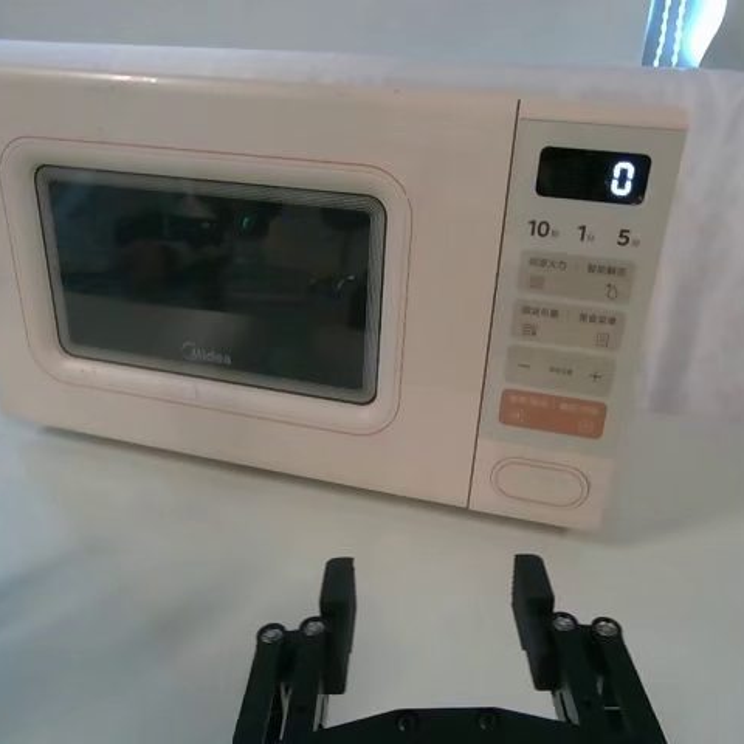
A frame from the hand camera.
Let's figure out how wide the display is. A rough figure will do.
About 24 mm across.

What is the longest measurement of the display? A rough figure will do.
Maybe 51 mm.

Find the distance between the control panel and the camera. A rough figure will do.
Looks like 322 mm.

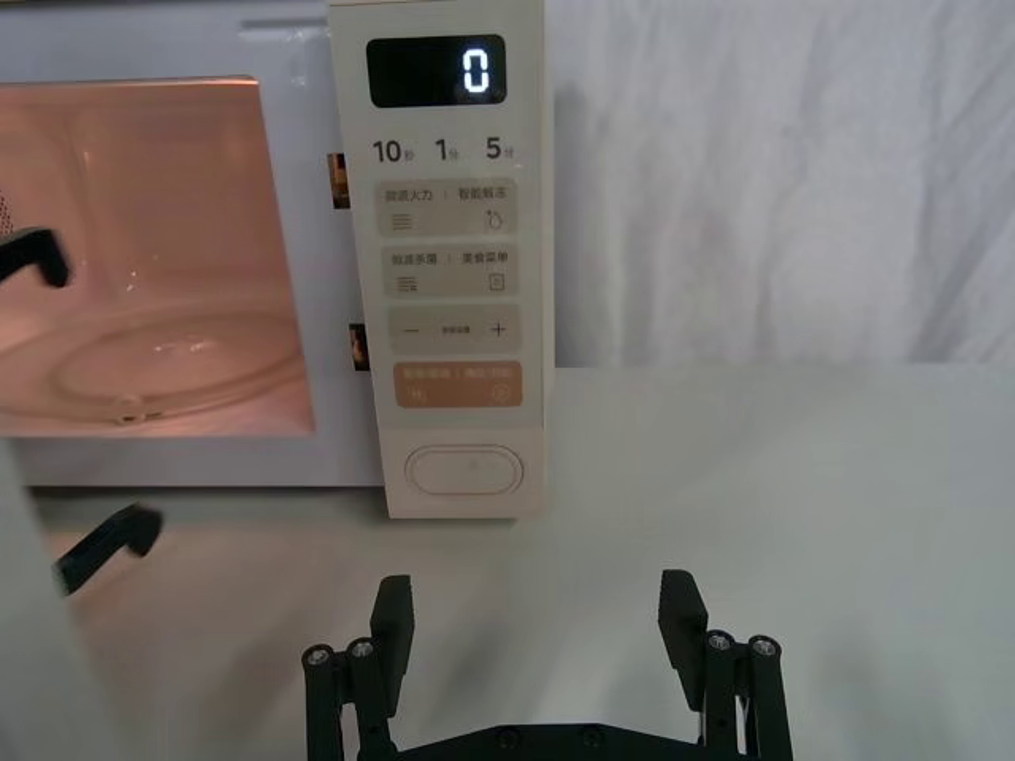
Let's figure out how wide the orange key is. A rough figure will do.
About 22 mm across.

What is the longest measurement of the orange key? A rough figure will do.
Maybe 58 mm.

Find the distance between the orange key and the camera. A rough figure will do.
Looks like 286 mm.

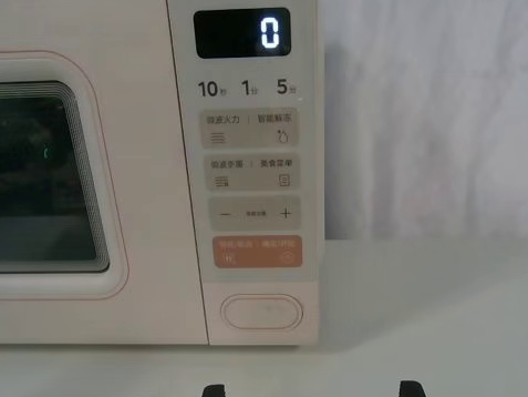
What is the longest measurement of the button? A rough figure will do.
Maybe 56 mm.

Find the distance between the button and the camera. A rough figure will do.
Looks like 306 mm.

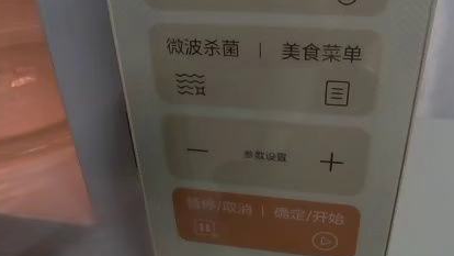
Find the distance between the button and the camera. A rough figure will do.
Looks like 134 mm.

